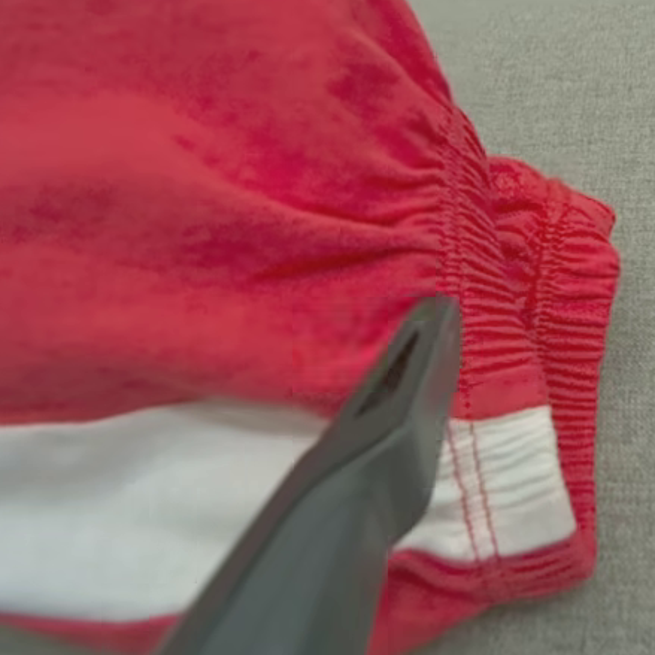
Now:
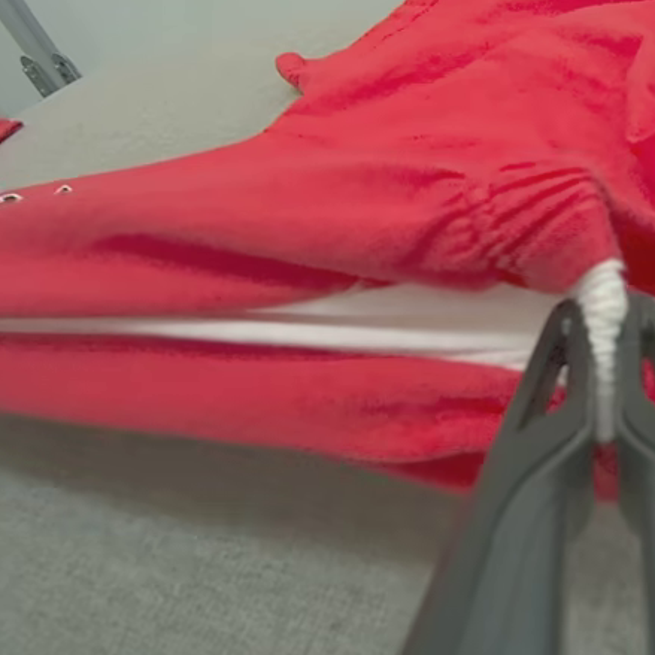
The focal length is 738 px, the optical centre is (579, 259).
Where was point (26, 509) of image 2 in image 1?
out of view
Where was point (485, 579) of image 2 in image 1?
on the gripper
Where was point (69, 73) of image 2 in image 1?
out of view
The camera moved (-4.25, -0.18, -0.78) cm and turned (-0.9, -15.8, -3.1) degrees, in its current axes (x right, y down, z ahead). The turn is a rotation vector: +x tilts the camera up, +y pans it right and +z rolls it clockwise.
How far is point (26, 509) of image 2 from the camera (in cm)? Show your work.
Same point in image 1: out of view, so can't triangulate
Depth by eye ≈ 21.4 cm
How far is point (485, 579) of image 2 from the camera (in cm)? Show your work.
Same point in image 1: it moves with the camera, so can't triangulate
Depth by eye ≈ 6.3 cm
